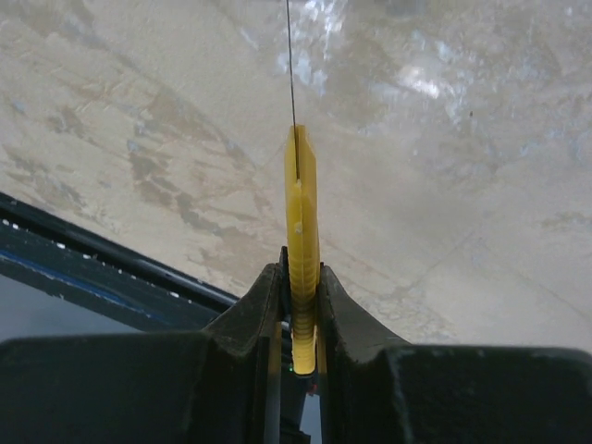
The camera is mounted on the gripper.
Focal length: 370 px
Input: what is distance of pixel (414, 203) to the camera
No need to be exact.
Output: Approx. 223 mm
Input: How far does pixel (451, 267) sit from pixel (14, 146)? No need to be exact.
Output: Approx. 325 mm
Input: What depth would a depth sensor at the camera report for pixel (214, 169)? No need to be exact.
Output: Approx. 236 mm
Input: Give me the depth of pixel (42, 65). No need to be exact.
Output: Approx. 204 mm
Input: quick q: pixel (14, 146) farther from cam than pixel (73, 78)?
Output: Yes
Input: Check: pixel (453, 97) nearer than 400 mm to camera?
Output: Yes
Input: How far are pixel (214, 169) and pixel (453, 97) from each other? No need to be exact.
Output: Approx. 147 mm
